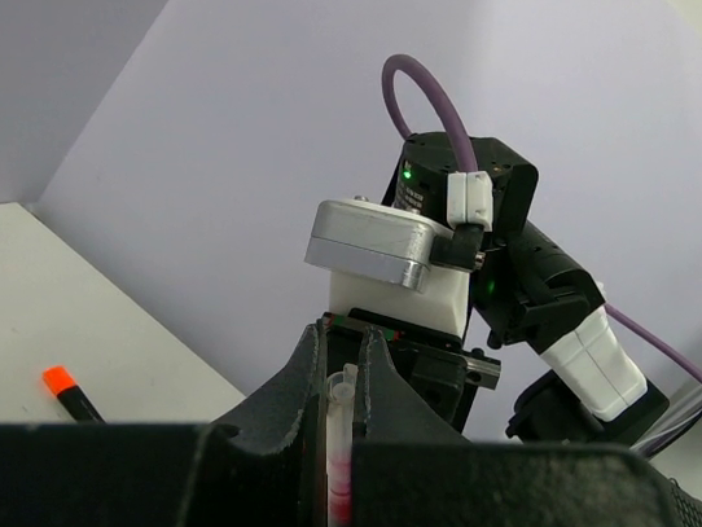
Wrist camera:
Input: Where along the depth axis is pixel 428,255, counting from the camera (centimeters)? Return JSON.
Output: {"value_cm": 17.3}
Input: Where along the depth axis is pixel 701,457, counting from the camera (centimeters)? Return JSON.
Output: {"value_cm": 87.0}
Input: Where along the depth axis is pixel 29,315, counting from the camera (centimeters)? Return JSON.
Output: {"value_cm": 66.5}
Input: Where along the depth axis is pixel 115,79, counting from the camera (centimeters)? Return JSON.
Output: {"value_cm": 81.4}
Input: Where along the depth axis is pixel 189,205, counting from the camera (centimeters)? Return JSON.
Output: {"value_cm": 84.0}
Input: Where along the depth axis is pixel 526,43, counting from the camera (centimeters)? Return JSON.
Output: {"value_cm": 72.7}
